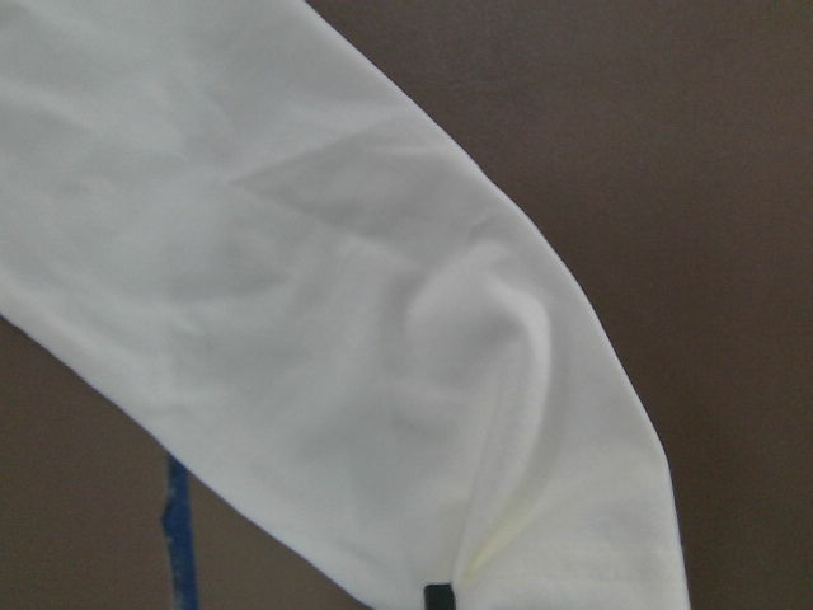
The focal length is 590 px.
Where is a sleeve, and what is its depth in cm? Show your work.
Pixel: (319, 319)
Endpoints: (199, 480), (468, 156)
Span in the image = √((468 - 199)² + (480 - 156)²) = 421 px
True span ≈ 12.7 cm
Distance = focal length × true span / span in the image = 590 × 12.7 / 421 = 17.8 cm
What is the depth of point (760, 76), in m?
0.170
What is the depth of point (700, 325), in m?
0.170
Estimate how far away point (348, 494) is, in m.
0.176
